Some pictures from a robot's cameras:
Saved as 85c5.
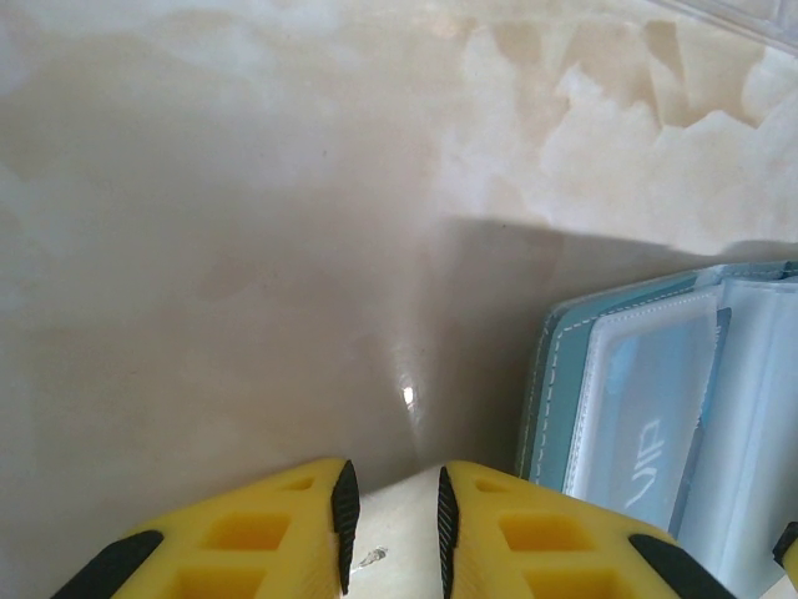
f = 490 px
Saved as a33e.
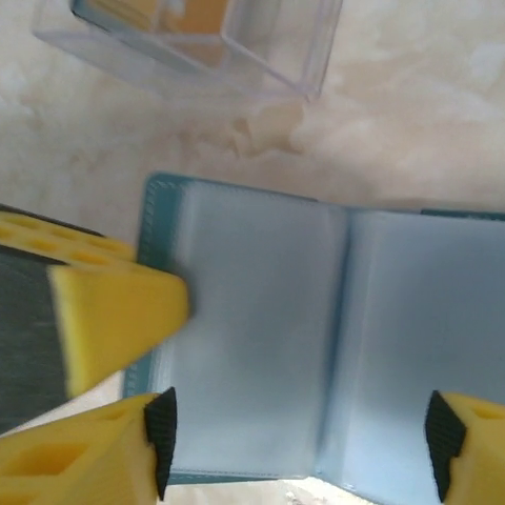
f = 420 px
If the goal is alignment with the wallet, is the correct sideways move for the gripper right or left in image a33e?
right
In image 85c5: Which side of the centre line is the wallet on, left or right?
right
